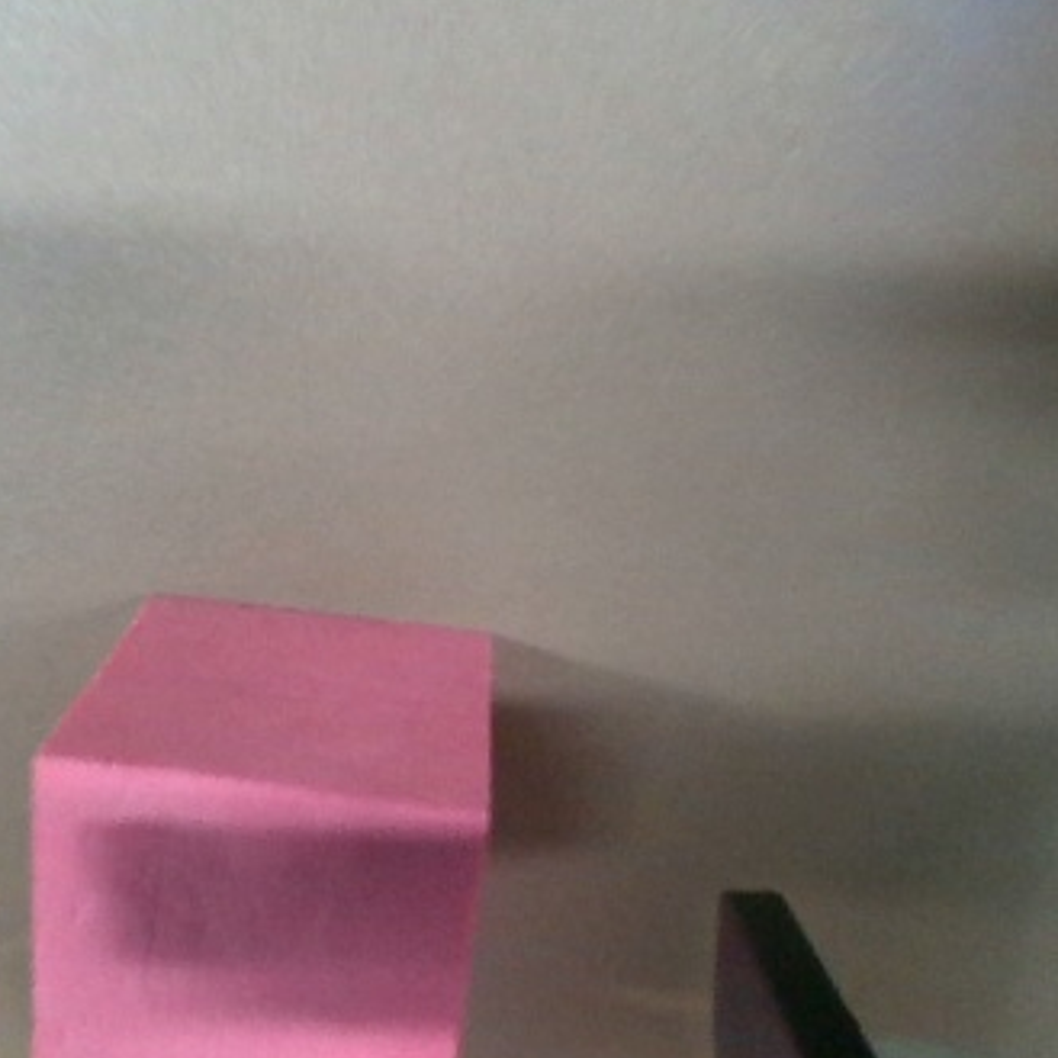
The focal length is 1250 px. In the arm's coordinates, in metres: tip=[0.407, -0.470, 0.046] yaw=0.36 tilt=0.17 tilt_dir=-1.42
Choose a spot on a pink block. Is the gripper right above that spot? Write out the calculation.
Pink block: pixel (268, 776)
Where the gripper would land: (354, 948)
Gap right in the image ≈ -0.010 m
Gap up in the image ≈ 0.024 m
Image right, in the arm's axes = (cos(yaw), sin(yaw)) = (cos(0.36), sin(0.36)) = (0.936, 0.352)
Image up, in the arm's axes = (-sin(yaw), cos(yaw)) = (-0.352, 0.936)
Move = gap right × image right + gap up × image up = -0.010 × (0.936, 0.352) + 0.024 × (-0.352, 0.936) = (-0.018, 0.019) m
New position = tip + move = (0.407, -0.470) + (-0.018, 0.019) = (0.389, -0.451) m
Length of the move = √((-0.018)² + 0.019²) = 0.026 m
Lined up (within 0.02 m)? 0.026 ≥ 0.02, so no
